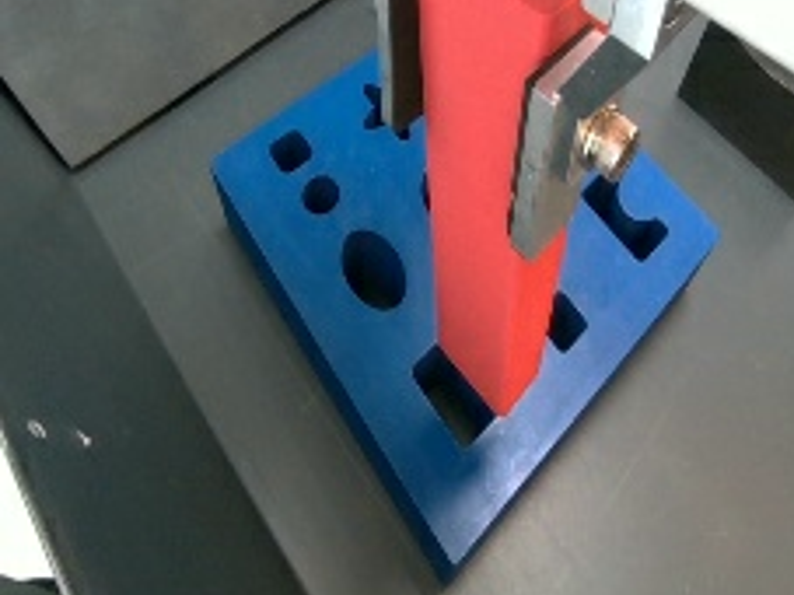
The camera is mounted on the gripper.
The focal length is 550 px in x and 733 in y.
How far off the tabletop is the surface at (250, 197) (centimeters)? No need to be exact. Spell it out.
five centimetres
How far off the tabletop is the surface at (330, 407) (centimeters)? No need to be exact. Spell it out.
zero centimetres
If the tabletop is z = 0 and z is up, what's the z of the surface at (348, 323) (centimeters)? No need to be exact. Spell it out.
five centimetres
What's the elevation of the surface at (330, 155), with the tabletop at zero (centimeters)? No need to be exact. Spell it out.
five centimetres
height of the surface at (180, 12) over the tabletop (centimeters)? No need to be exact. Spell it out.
four centimetres
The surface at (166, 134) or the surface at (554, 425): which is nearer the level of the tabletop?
the surface at (166, 134)
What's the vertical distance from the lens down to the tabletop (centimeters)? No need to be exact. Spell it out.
thirty-two centimetres
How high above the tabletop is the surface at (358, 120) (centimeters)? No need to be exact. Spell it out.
five centimetres
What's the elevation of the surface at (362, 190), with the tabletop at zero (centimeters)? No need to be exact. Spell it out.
five centimetres
